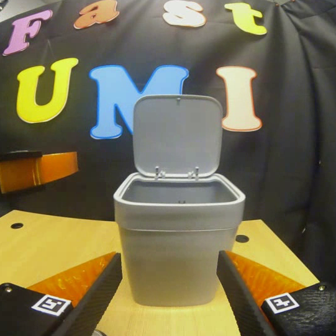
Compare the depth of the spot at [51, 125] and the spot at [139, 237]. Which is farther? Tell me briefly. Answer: The spot at [51, 125] is more distant.
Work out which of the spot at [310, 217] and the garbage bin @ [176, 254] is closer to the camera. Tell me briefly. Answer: the garbage bin @ [176, 254]
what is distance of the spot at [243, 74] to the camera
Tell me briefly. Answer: 643 mm from the camera.
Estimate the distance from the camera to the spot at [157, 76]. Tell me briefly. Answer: The camera is 639 mm from the spot at [157, 76].
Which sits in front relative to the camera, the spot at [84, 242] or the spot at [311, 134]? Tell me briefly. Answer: The spot at [84, 242] is nearer.
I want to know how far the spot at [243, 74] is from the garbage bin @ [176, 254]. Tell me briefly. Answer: Approximately 725 mm.
